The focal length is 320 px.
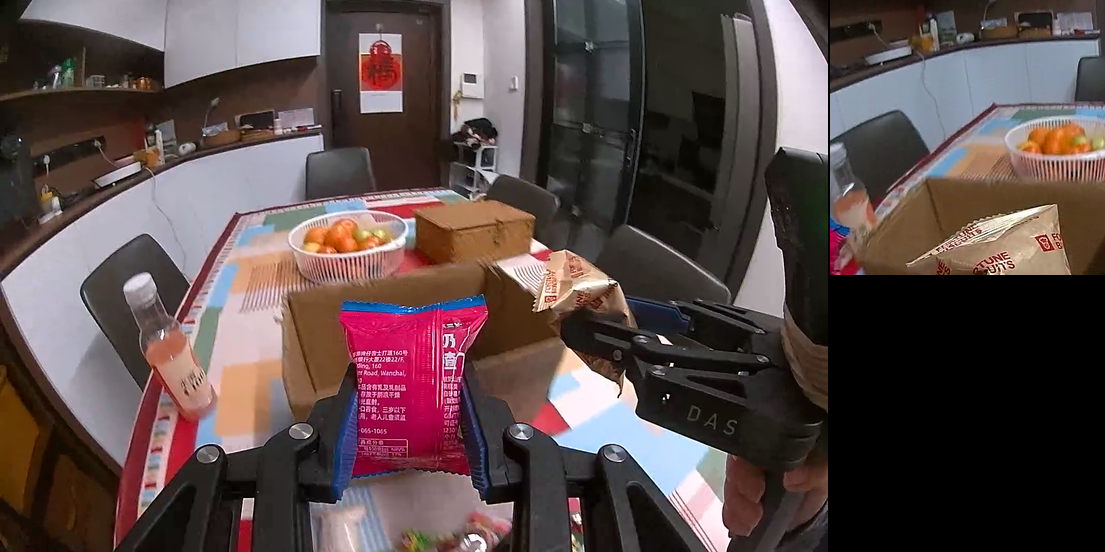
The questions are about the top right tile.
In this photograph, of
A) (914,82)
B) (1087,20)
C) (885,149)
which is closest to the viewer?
(885,149)

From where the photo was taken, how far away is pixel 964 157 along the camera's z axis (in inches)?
32.42

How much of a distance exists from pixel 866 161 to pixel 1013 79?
1.372m

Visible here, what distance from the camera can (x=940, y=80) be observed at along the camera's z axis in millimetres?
1891

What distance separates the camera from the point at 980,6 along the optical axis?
2.309m

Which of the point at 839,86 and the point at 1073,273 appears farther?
the point at 839,86

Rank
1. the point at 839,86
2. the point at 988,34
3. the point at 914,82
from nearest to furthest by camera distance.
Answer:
the point at 839,86 → the point at 914,82 → the point at 988,34

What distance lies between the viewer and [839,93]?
1.212 m

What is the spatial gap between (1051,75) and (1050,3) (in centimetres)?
57.7

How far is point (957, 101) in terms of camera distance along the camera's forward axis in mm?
2091

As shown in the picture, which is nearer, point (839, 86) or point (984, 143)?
point (984, 143)

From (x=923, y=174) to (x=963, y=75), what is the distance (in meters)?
1.508

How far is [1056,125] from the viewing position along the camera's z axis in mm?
782

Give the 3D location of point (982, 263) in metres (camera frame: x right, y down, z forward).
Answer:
(0.004, 0.041, 0.098)

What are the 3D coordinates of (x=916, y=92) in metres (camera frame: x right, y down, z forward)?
(-0.274, -0.243, 1.686)

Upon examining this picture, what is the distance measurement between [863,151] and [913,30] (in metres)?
1.630

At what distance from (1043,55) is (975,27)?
0.674m

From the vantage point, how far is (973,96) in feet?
7.444

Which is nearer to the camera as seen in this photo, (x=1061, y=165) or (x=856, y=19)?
(x=1061, y=165)

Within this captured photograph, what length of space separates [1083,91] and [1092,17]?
0.703 m

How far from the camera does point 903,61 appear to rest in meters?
1.585

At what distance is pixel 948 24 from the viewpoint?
2.459 meters

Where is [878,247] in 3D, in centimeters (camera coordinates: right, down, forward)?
(-8.8, 10.0, 28.3)
